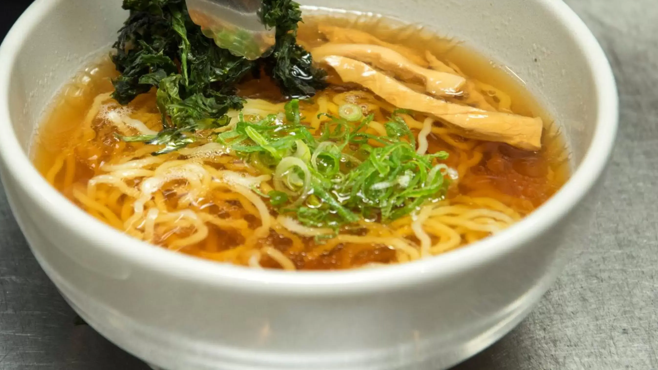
Checking: how far is the bowl rim from my camera right now?
12.3 in.
